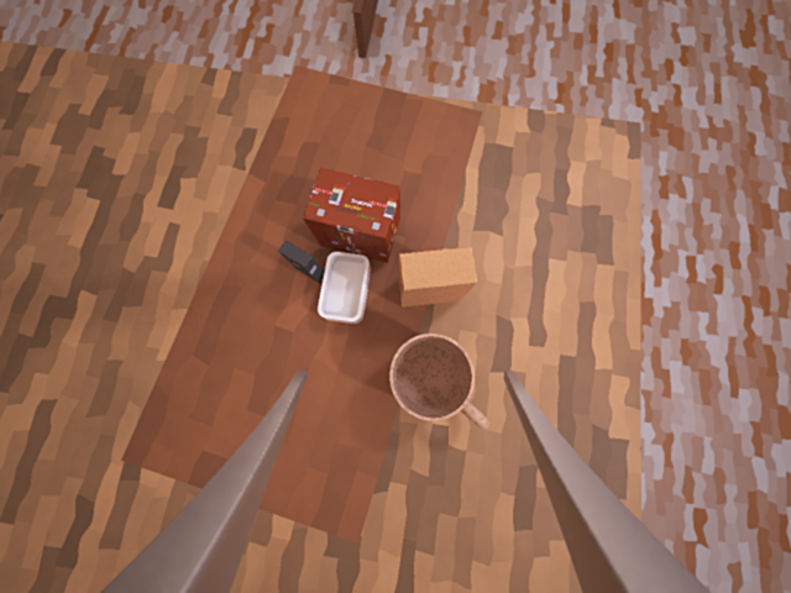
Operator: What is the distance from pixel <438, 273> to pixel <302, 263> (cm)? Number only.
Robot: 12.2
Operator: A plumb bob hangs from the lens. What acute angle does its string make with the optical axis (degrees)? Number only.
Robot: 12
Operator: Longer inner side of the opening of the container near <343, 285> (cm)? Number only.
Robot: 6.3
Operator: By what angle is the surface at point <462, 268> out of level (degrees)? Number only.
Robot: 0
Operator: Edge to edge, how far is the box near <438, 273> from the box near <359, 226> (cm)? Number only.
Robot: 2.2
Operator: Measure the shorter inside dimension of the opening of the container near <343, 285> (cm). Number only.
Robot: 3.7
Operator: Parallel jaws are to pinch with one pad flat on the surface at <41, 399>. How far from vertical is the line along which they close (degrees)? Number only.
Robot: 0
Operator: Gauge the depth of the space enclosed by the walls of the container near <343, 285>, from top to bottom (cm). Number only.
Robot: 1.8
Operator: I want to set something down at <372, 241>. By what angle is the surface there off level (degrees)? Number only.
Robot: 89
